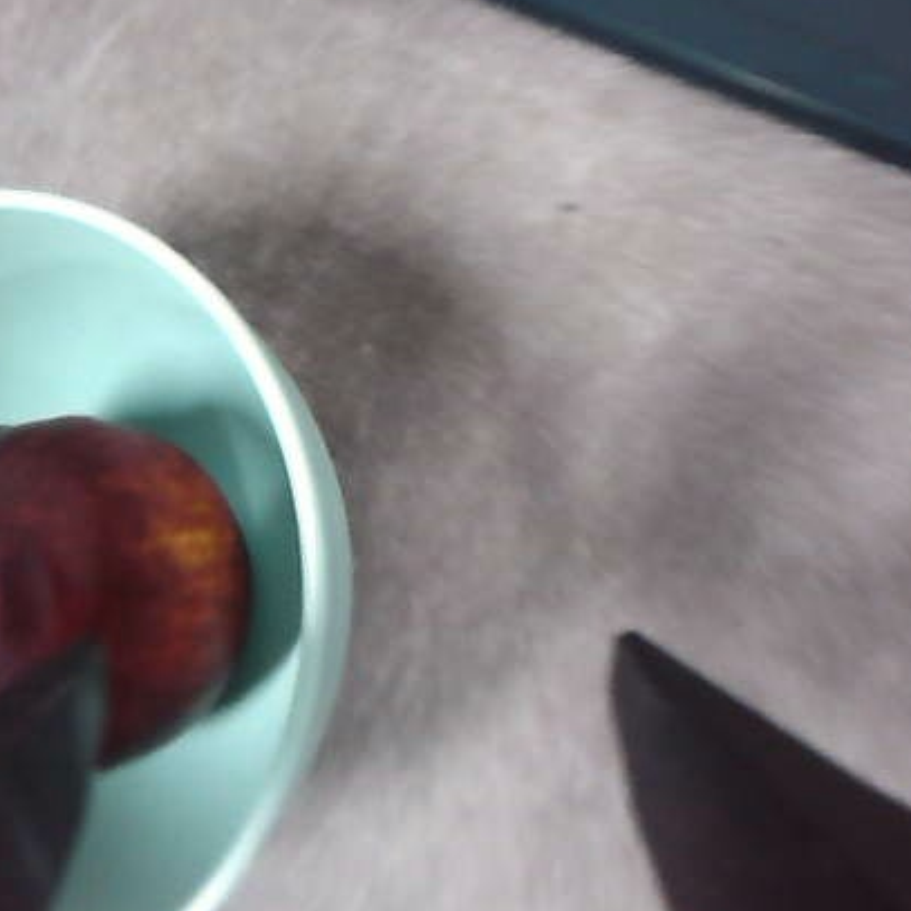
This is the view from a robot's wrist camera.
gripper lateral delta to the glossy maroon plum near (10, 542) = Left: 5.0 cm.
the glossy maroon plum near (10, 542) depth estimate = 14.4 cm.
